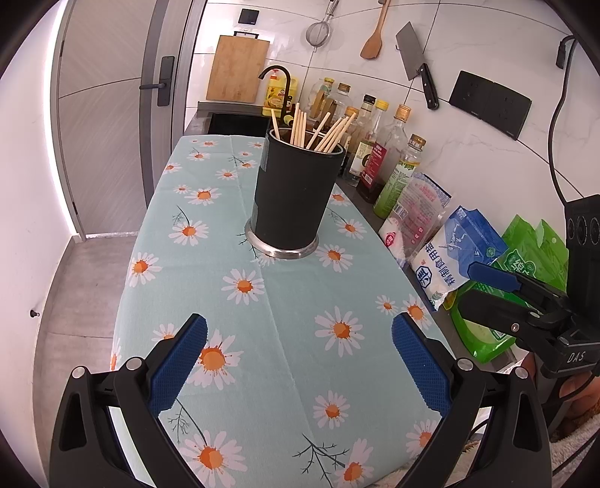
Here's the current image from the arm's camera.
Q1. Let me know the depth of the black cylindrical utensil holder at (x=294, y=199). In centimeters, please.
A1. 28.4 cm

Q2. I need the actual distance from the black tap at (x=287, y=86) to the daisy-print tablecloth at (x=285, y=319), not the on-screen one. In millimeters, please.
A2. 1046 mm

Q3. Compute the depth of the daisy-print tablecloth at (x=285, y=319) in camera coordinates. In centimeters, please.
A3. 26.7 cm

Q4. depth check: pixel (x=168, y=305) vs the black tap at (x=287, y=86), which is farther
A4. the black tap at (x=287, y=86)

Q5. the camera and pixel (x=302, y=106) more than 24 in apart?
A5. yes

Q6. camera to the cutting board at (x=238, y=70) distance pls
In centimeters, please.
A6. 84.7 cm

